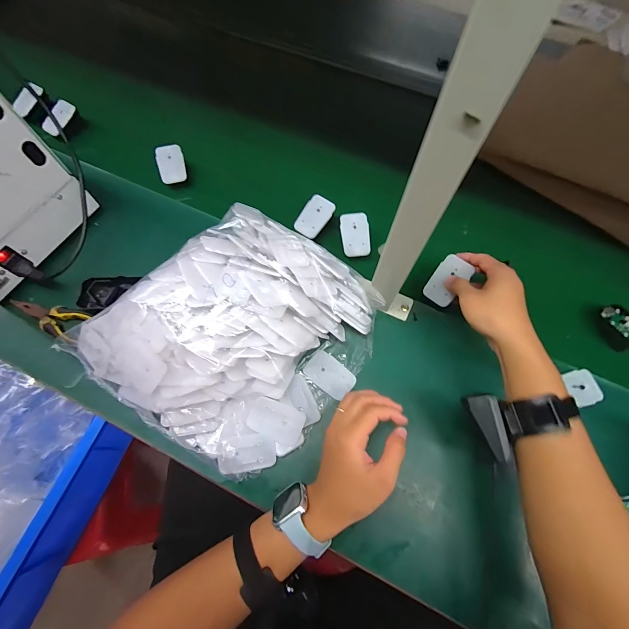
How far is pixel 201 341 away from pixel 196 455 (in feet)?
0.467

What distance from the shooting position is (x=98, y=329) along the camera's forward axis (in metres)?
0.393

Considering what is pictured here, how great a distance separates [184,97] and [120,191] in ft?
4.383

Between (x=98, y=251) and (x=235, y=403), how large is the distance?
385 mm

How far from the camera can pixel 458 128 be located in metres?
0.214

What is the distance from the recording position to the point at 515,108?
879mm

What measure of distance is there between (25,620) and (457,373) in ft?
2.663

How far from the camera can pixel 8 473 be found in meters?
0.532

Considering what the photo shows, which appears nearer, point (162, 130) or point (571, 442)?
point (571, 442)

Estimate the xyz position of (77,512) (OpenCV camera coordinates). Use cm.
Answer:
(-41.5, 34.7, 55.3)

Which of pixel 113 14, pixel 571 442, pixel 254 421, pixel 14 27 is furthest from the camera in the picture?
pixel 113 14

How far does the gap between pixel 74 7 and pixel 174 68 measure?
1.409ft

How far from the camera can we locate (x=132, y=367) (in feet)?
1.216

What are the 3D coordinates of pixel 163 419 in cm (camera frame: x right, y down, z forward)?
(-18.2, 12.6, 37.9)

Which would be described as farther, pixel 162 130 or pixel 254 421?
pixel 162 130

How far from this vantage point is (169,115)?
1.535 metres

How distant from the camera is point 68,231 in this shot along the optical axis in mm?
495

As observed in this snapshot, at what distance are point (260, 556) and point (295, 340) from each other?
0.763 feet

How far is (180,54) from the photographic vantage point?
1.417m

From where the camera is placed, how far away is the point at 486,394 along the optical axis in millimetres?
335

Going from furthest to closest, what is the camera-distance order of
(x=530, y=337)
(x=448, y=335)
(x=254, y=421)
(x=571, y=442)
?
1. (x=448, y=335)
2. (x=254, y=421)
3. (x=530, y=337)
4. (x=571, y=442)

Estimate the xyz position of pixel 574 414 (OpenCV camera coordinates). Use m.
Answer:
(0.252, 0.097, 0.306)

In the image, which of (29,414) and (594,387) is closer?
(594,387)
